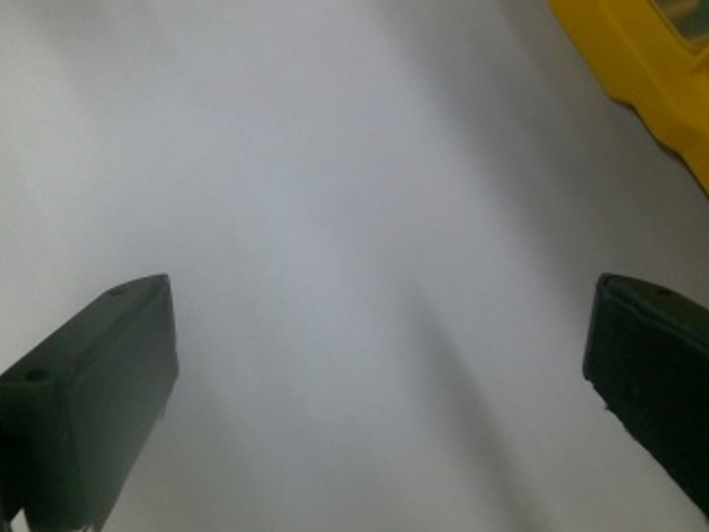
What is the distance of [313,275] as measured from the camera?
178 mm

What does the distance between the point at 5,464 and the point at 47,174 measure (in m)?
0.162

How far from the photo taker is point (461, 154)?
0.189m

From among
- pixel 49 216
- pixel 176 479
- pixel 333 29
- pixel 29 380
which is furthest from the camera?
pixel 333 29

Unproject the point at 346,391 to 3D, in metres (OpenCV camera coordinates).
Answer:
(-0.003, 0.043, 0.167)

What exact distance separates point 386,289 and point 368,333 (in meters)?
0.017

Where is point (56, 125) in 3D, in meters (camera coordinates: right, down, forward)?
(-0.123, -0.058, 0.193)

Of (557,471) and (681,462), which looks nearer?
(681,462)

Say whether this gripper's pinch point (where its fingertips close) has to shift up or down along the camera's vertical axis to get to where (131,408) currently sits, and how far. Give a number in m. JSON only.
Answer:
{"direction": "down", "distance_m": 0.017}

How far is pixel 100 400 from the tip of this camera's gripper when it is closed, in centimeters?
6.3

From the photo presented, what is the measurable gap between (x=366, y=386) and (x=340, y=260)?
4.6cm

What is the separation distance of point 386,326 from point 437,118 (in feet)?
0.281

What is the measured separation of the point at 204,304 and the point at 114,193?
59 millimetres

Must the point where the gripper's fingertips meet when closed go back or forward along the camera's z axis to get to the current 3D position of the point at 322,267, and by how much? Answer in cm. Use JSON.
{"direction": "forward", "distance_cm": 6.6}

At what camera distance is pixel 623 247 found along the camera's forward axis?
0.178m

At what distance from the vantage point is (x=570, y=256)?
0.178 m

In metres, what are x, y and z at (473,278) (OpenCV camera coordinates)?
(0.043, 0.004, 0.177)

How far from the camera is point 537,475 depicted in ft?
0.525

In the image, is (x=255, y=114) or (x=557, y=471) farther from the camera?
(x=255, y=114)

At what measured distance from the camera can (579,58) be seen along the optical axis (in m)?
0.197

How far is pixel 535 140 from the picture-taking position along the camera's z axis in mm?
189

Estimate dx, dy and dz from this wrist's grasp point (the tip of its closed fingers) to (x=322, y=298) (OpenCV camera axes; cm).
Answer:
(-1.7, 0.5, 6.3)

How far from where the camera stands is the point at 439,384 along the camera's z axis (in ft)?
0.550

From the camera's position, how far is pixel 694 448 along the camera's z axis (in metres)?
0.074

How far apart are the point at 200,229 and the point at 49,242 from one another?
5.9cm

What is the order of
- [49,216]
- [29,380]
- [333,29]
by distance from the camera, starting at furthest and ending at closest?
[333,29] > [49,216] > [29,380]

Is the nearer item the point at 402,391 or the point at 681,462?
the point at 681,462
